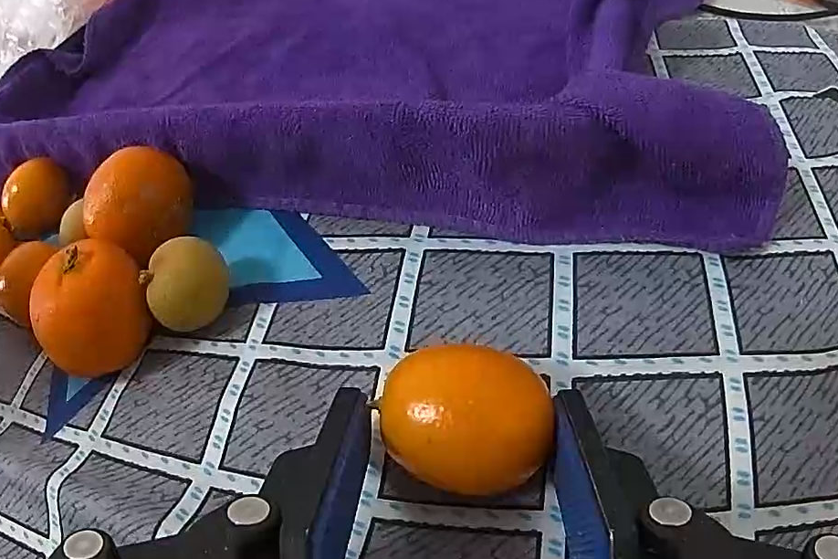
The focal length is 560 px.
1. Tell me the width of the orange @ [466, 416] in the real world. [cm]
3.4
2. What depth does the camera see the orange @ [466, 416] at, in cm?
10.0
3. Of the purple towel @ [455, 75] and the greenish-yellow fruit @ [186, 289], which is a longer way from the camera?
purple towel
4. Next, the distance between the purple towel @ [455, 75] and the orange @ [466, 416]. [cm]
15.7
